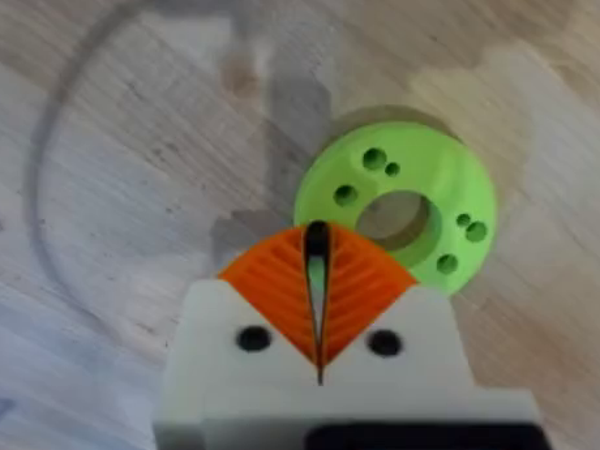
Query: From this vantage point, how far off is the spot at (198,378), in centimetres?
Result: approximately 12.9 centimetres
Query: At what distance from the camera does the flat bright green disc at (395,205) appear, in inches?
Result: approximately 8.7 inches
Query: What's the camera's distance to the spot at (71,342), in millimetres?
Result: approximately 238 millimetres
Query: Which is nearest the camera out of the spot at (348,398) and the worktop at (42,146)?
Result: the spot at (348,398)
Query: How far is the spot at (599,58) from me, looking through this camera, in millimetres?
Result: approximately 202 millimetres
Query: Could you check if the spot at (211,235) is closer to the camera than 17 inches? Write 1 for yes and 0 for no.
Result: 1
